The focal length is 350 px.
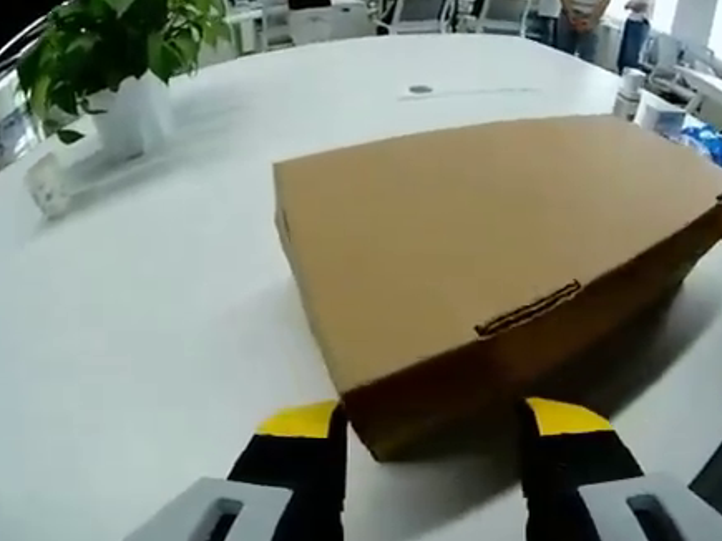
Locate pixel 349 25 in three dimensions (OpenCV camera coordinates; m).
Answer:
(-0.205, -2.038, 2.455)

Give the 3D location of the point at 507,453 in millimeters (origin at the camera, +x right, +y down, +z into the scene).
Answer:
(73, 101, 159)

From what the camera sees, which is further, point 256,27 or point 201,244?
point 256,27

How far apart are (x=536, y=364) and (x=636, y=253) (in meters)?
0.059

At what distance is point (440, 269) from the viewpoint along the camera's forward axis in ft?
0.371

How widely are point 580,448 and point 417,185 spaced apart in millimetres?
124

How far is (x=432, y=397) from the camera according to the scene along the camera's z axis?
0.333 feet

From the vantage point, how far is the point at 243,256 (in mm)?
281

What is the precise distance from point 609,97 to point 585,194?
663mm

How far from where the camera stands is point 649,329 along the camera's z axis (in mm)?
189

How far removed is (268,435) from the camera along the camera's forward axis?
0.297 feet

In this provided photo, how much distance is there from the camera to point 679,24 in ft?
7.081

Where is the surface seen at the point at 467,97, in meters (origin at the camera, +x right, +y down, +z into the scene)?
(0.161, -0.278, 0.494)

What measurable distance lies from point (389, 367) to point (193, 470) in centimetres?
16.2

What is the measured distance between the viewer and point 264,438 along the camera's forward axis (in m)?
0.089

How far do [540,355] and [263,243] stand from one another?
237 millimetres

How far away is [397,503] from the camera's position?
150 millimetres

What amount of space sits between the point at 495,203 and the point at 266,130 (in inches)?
15.89

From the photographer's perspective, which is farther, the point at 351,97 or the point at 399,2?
the point at 399,2

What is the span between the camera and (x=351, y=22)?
2442 mm

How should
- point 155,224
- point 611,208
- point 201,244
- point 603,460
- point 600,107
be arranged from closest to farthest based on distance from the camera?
point 603,460, point 611,208, point 201,244, point 155,224, point 600,107

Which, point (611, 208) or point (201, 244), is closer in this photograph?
point (611, 208)

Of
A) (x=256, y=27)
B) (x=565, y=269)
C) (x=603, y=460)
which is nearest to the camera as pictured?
(x=603, y=460)
